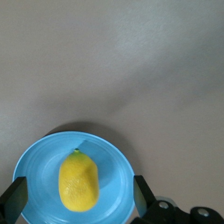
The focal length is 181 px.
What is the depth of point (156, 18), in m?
0.26
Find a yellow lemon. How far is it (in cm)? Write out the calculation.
Pixel: (78, 182)
Opposite edges: (78, 149), (78, 211)
Span in the image = 211 − 149 = 62 px
Physical span ≈ 8.6 cm
Depth = focal length × physical span ÷ span in the image = 181 × 8.6 ÷ 62 = 25.1 cm
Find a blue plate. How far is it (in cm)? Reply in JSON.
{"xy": [35, 177], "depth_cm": 29.9}
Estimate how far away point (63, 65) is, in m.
0.27
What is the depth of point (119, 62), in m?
0.27
